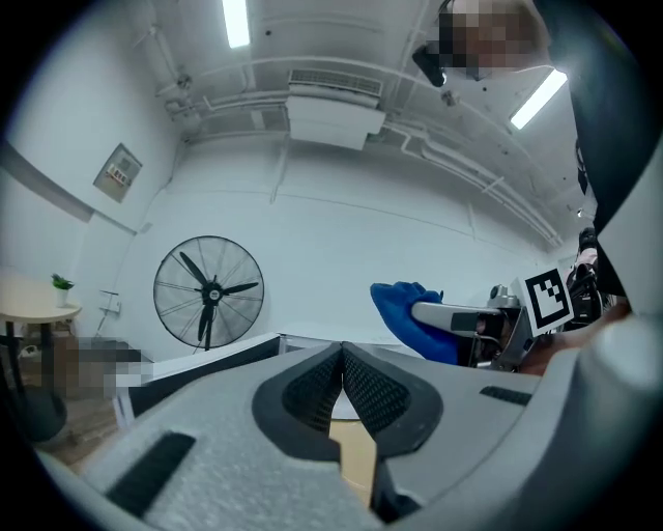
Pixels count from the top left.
Kindly provide the distance between the cloth @ [399, 310] and the spot at [237, 322]. A rough figure will do.
Answer:
~1.2 metres
Is it the cloth @ [399, 310] or the black pedestal fan @ [208, 290] that's farther from the camera?
Answer:
the black pedestal fan
The spot at [440, 275] is how far from the camera? A rough figure will do.
Answer:
~1.6 metres
depth from camera for the spot at [370, 172]
A rough figure will do.
Answer:
~1.8 metres
distance the spot at [267, 310] and the black pedestal fan @ [208, 290]
A rough figure will do.
Answer:
~0.5 metres
What distance is the spot at [289, 219] from the camera at? A rough figure will do.
Answer:
~1.5 metres
Can you tell how far the spot at [237, 322] is from the camera? A rough figure will do.
Answer:
~1.0 metres
Okay, the spot at [277, 339] versus the spot at [299, 275]: which one's closer to the camera?
Answer:
the spot at [277, 339]
